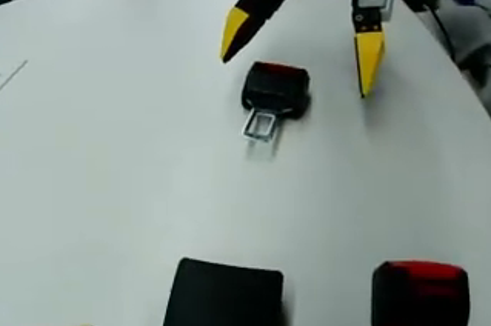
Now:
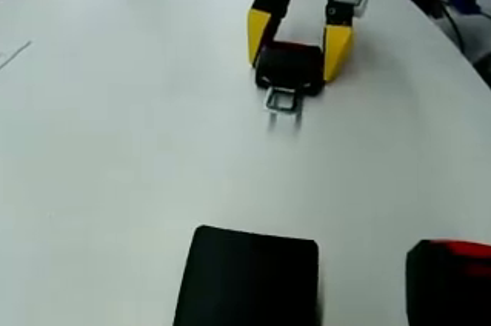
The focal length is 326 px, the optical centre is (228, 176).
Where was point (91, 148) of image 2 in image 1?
[91, 176]
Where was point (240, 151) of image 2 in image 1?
[227, 178]
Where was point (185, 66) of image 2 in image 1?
[176, 89]
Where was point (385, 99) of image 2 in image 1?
[369, 116]
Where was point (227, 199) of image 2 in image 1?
[215, 226]
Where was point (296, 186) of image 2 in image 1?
[278, 212]
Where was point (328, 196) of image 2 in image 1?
[308, 220]
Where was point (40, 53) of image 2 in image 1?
[37, 72]
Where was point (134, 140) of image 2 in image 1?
[130, 169]
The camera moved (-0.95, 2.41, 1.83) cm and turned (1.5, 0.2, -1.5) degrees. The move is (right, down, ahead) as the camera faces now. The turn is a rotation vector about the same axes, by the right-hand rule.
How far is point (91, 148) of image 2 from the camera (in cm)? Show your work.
In image 1: (91, 176)
Lens distortion: too large to triangulate
Estimated depth ≈ 22.0 cm
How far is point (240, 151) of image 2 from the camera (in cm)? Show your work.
In image 1: (227, 178)
Lens distortion: small
Without the rotation = (227, 178) rotated by (-1.5, -0.2, 1.5) degrees = (226, 186)
Shift in y = 186 - 151 = 35 px
Pixels from centre = 186 - 176 = 10 px
Depth = (focal length * move down - pixels from centre * move ahead) / shift = (326 * 2.41 - 10 * 1.83) / 35 = (785.66 - 18.3) / 35 = 767.36 / 35 = 21.9 cm
